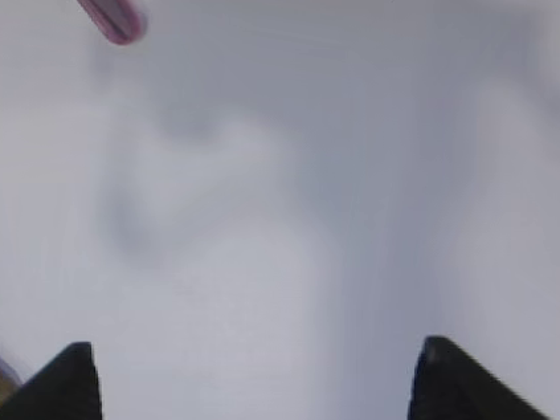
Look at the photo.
<question>Checking: how far is the spot at pixel (229, 114) from my camera right now?
a) 20.7 inches b) 4.8 inches c) 9.9 inches</question>
<answer>c)</answer>
<question>Checking: how far is the spot at pixel (213, 236) from my camera right now?
a) 14.8 inches b) 10.2 inches c) 21.5 inches</question>
<answer>b)</answer>
<question>Checking: how far is the spot at pixel (167, 391) from my camera right now?
a) 10.6 inches b) 5.5 inches</question>
<answer>a)</answer>
<question>Checking: how far is the spot at pixel (265, 321) from my camera right now?
a) 4.9 inches b) 10.4 inches</question>
<answer>b)</answer>
<question>Checking: how far is the spot at pixel (133, 341) from my camera right now?
a) 10.4 inches b) 4.4 inches c) 6.8 inches d) 2.8 inches</question>
<answer>a)</answer>
